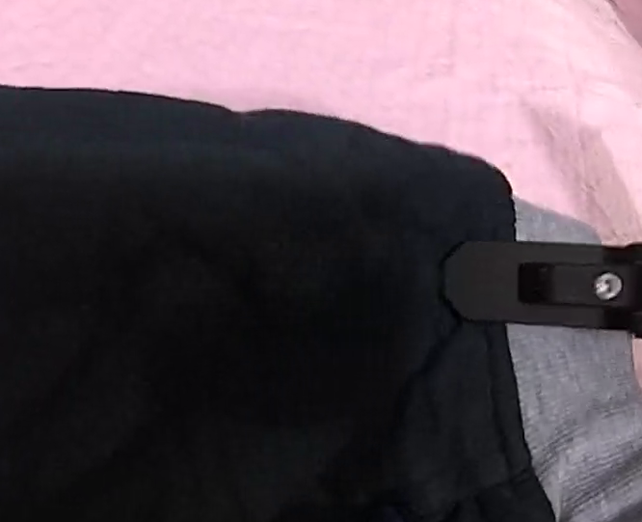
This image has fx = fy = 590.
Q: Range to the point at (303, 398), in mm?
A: approx. 125 millimeters
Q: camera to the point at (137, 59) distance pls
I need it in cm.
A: approx. 19.9 centimeters
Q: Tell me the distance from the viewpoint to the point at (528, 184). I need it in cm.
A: approx. 25.1 centimeters
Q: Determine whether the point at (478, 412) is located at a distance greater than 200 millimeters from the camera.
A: no
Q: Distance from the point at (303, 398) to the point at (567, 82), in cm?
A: approx. 29.2 centimeters
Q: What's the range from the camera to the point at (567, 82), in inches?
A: approx. 12.9 inches
